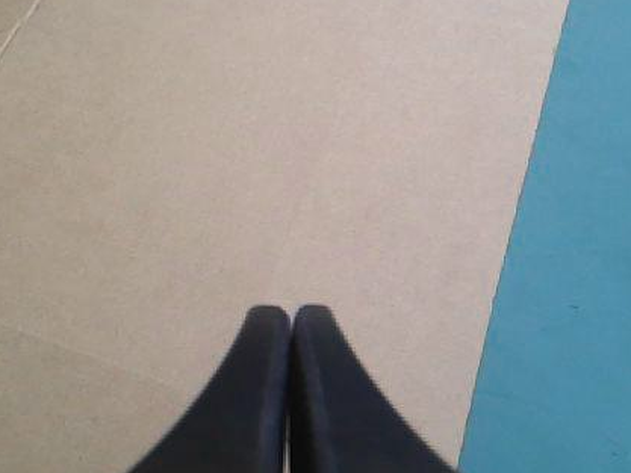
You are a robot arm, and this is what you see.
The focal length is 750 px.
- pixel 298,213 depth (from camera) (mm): 367
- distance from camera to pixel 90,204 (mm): 363
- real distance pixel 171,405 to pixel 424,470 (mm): 268
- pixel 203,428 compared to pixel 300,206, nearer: pixel 203,428
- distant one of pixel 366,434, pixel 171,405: pixel 171,405
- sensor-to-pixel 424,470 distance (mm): 78
